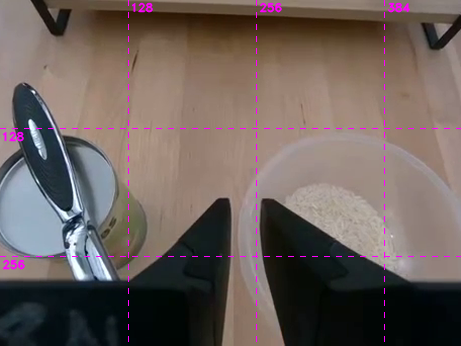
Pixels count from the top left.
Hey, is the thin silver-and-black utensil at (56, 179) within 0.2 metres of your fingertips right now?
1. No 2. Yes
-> 2
